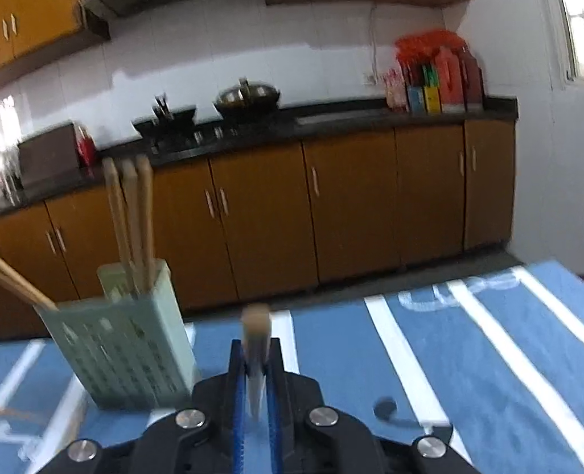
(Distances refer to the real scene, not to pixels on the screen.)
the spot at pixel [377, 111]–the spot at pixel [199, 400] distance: 205.7 centimetres
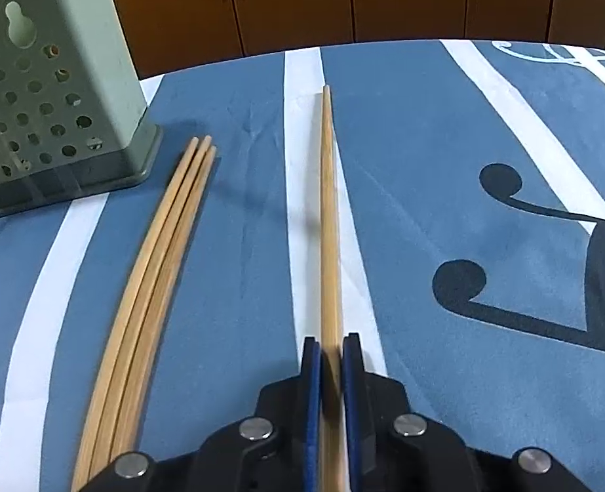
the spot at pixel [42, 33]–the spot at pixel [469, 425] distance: 23.2 centimetres
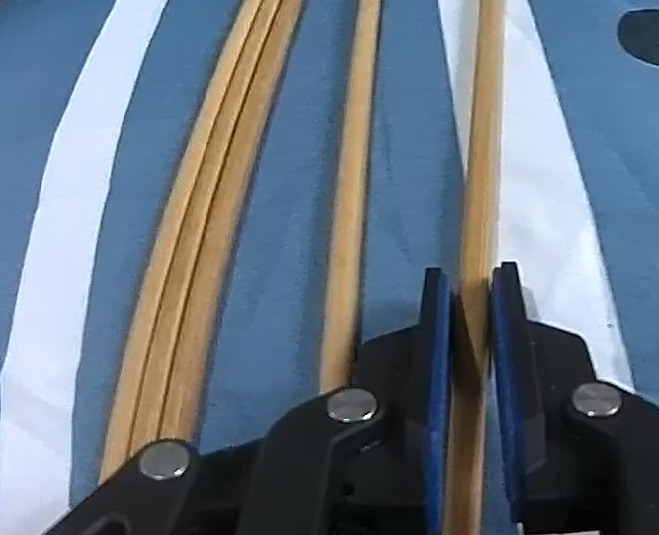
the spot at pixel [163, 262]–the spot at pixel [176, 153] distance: 3.9 centimetres
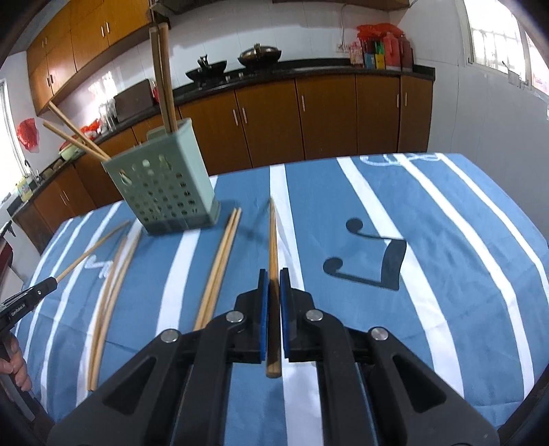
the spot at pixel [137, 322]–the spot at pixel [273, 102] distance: 133.2 centimetres
